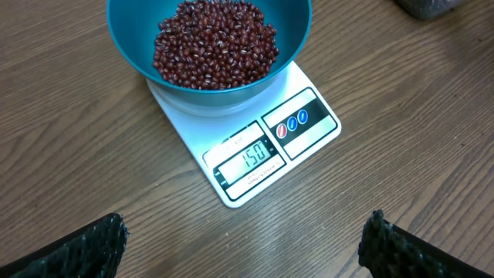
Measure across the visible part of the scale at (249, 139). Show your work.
True size: about 15.1 cm
Edge pixels: (188, 147), (303, 72)
Size in pixels = sqrt((303 - 188)^2 + (147 - 72)^2) = 137 px
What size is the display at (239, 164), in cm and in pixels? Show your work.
True size: about 5.1 cm
Edge pixels: (223, 176), (265, 147)
Size in pixels = sqrt((265 - 223)^2 + (176 - 147)^2) = 51 px
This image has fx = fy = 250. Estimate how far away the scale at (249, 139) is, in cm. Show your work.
Depth = focal length * true size / size in pixels = 250 * 15.1 / 137 = 27.6 cm
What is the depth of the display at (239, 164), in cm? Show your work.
Depth = focal length * true size / size in pixels = 250 * 5.1 / 51 = 25.0 cm
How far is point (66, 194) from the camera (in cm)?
25.0
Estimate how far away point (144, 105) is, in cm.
28.3
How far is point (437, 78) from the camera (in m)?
0.317
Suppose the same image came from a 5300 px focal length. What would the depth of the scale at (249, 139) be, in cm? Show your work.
Depth = focal length * true size / size in pixels = 5300 * 15.1 / 137 = 584.2 cm
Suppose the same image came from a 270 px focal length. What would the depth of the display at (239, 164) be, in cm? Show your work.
Depth = focal length * true size / size in pixels = 270 * 5.1 / 51 = 27.0 cm
